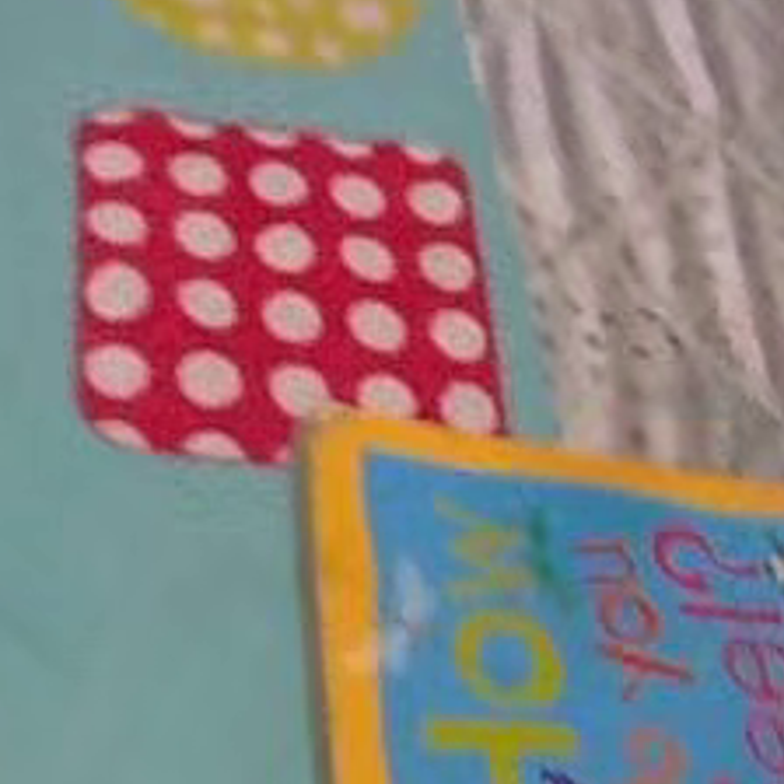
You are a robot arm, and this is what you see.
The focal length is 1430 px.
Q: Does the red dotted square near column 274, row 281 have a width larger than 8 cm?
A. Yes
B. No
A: A.
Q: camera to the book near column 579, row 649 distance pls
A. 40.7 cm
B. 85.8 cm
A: A.
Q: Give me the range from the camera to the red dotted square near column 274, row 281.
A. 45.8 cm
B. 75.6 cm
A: A.
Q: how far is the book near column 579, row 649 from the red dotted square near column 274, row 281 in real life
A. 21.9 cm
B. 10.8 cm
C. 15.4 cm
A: C.
